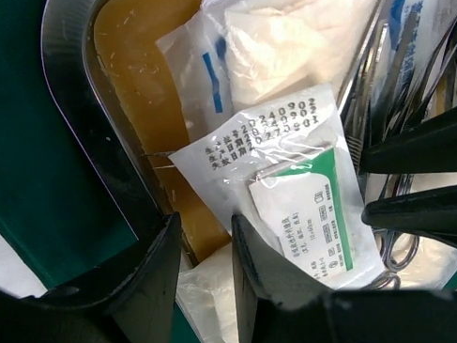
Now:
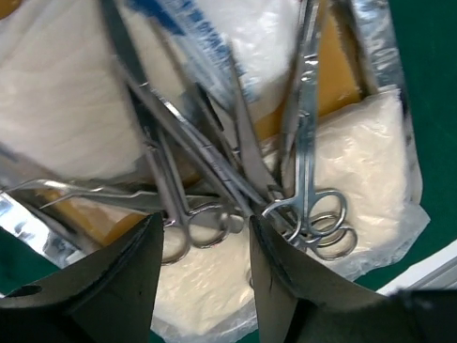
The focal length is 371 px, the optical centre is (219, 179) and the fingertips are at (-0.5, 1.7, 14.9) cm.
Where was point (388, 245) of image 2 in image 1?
[433, 282]
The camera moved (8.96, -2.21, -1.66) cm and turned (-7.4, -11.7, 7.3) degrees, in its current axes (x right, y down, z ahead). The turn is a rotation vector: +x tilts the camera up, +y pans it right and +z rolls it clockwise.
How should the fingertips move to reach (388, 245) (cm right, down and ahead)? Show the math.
In image 1: (433, 282)
Lens distortion: small
Without the rotation = (433, 282) rotated by (7.4, 11.7, -7.3) degrees = (552, 207)
Parallax in x = 552 − 388 = 164 px
Pixels from centre = 552 − 219 = 333 px
Depth = (focal length × move right − pixels from centre × move ahead) / parallax = (371 × 8.96 − 333 × (-1.66)) / 164 = (3324.16 − (-552.78)) / 164 = 3876.94 / 164 = 23.6 cm
Right of the camera = (x − centre x) × depth / focal length = (388 − 219) × 23.6 / 371 = 10.8 cm
Down from the camera = (y − centre y) × depth / focal length = (245 − 179) × 23.6 / 371 = 4.2 cm
Offset = (right, down, depth) − fingertips = (10.8, 4.2, 23.6) − (-0.5, 1.7, 14.9) = (11.3, 2.5, 8.7) cm
Is that point where the fingertips would close? no
